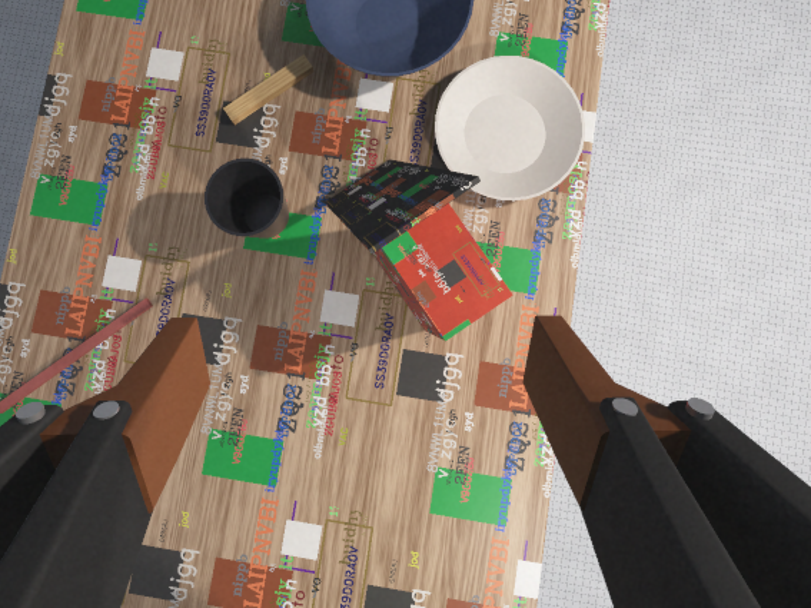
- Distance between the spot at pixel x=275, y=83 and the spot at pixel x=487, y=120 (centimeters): 23.6
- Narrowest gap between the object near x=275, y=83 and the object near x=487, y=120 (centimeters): 14.5
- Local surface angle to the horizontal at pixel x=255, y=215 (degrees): 0
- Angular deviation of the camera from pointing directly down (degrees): 4
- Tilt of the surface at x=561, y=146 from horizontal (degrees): 32
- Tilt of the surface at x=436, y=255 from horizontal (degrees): 0
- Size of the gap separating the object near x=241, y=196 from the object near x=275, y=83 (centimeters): 8.1
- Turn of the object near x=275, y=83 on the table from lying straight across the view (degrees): 35
